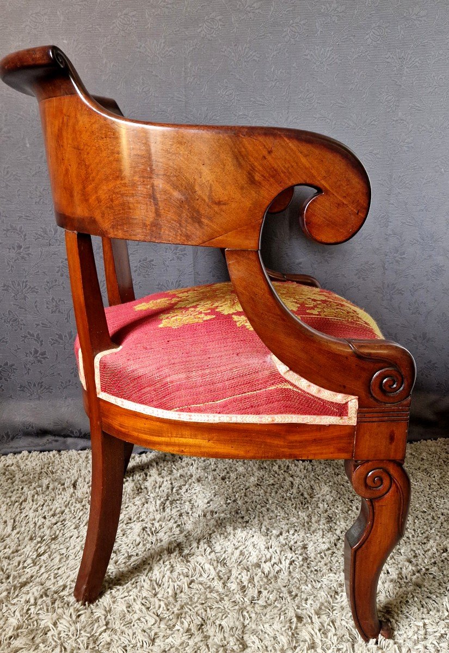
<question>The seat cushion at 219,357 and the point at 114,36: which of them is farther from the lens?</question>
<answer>the point at 114,36</answer>
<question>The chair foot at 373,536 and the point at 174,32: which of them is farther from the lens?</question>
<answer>the point at 174,32</answer>
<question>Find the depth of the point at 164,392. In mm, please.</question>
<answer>1073mm</answer>
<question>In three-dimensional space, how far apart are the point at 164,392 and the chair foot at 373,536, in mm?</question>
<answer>370mm</answer>
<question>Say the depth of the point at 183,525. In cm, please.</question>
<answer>147.7cm</answer>
